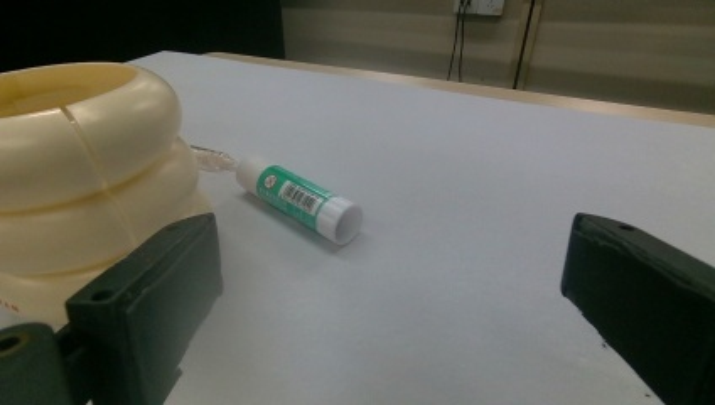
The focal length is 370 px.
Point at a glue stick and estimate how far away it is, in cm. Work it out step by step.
Location: (319, 208)
Edges: (288, 213), (307, 181)
Size in pixels = √((307 - 288)² + (213 - 181)²) = 37 px
Actual size ≈ 2.2 cm
Depth = focal length · actual size / size in pixels = 370 · 2.2 / 37 = 22.0 cm
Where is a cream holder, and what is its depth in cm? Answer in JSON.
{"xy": [100, 172], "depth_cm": 13.8}
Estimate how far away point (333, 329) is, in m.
0.168
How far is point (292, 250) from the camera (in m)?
0.212
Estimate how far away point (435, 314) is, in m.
0.172
